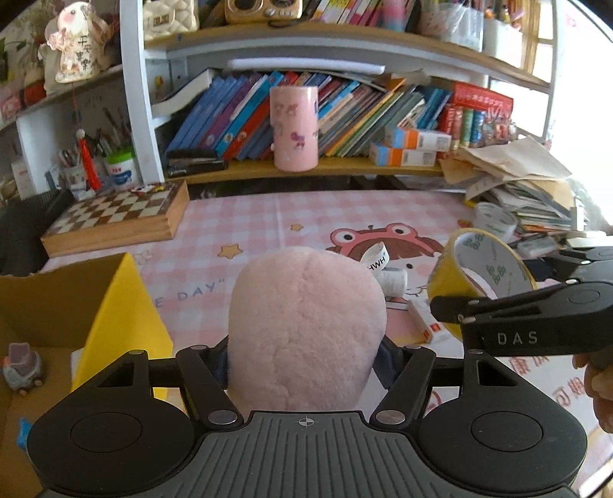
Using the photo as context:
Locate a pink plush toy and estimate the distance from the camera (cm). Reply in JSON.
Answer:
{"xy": [306, 329], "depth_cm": 9.8}

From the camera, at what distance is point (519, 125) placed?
1.873 feet

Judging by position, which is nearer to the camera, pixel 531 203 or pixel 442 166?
pixel 531 203

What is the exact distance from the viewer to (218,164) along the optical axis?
1.745 feet

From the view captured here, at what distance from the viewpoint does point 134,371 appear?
7.4cm

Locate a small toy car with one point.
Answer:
[21, 367]

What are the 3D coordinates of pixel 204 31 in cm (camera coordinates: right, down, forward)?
(-17.6, -39.3, 34.0)

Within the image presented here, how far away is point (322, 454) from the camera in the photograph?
0.159 ft

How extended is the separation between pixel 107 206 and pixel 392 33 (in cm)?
60.8

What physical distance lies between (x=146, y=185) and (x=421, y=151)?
1.853 ft

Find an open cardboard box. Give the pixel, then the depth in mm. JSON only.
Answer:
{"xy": [115, 305], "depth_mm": 158}

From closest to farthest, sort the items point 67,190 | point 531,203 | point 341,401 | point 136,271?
1. point 341,401
2. point 136,271
3. point 531,203
4. point 67,190

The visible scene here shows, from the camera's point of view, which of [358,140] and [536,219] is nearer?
[536,219]

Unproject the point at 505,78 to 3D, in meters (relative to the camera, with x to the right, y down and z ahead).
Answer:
(0.518, -0.489, 0.498)

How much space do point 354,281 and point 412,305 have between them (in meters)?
0.206

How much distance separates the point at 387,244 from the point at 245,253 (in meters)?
0.201

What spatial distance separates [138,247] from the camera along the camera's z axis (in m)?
0.394

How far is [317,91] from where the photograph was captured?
0.453 m

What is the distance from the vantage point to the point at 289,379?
0.093m

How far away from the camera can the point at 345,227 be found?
0.436 m
